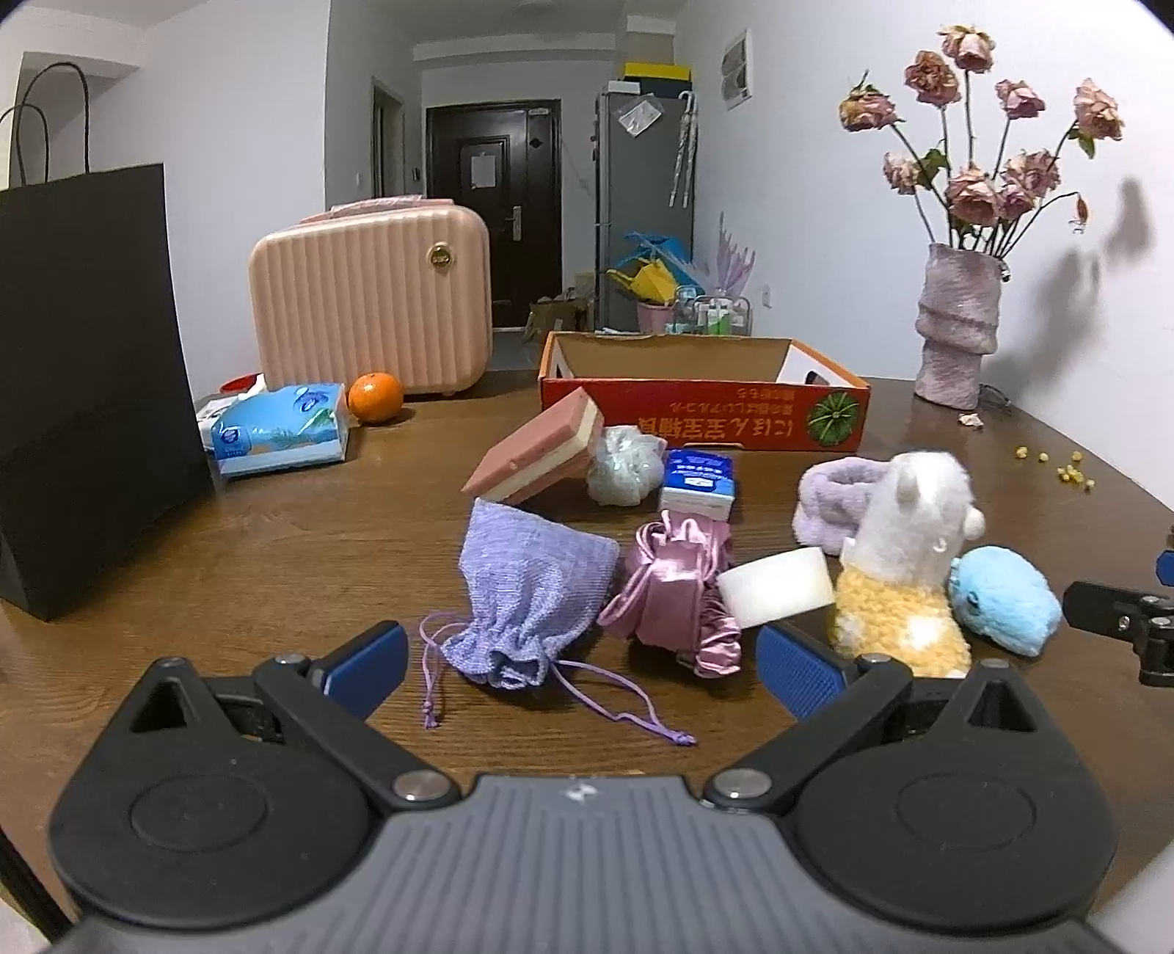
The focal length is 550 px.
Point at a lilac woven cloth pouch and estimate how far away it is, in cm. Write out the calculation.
Location: (540, 577)
Edges: (467, 587), (591, 624)
Apparent span = √((591 - 467)² + (624 - 587)²) = 129 px
True span ≈ 6.9 cm
Distance from the camera = focal length · true span / apparent span = 550 · 6.9 / 129 = 29.4 cm
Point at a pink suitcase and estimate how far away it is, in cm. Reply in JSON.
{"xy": [352, 296], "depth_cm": 58.8}
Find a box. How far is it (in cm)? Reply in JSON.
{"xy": [687, 389], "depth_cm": 49.0}
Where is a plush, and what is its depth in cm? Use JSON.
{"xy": [1000, 597], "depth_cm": 25.7}
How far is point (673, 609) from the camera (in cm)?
23.9
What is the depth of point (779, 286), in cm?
182.3
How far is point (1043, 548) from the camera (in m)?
0.35
